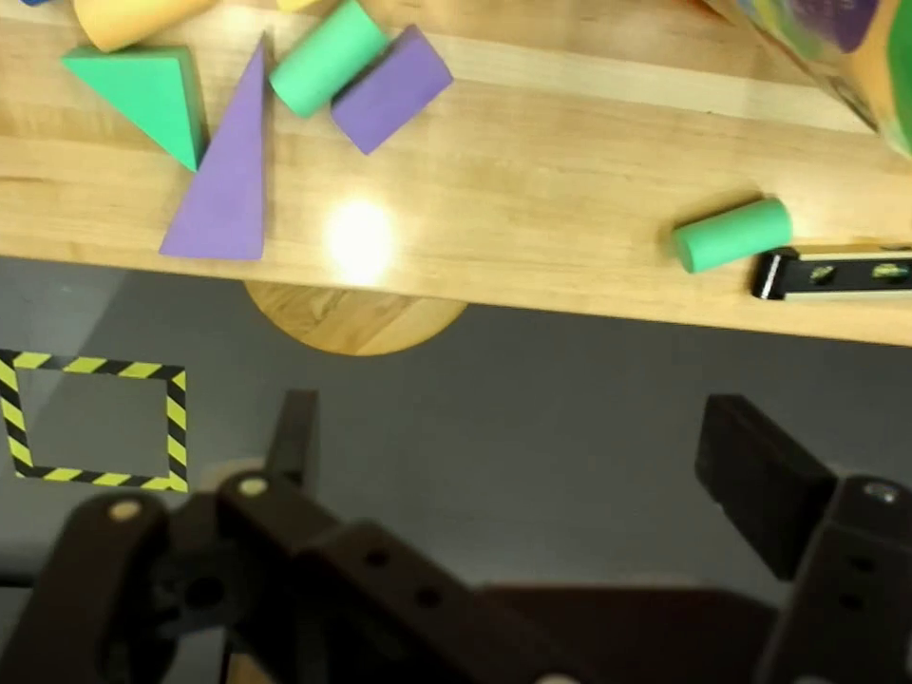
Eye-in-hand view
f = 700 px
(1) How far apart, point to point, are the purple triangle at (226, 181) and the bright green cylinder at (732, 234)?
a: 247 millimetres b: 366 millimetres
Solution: b: 366 millimetres
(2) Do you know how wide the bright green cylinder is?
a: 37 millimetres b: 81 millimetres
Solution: a: 37 millimetres
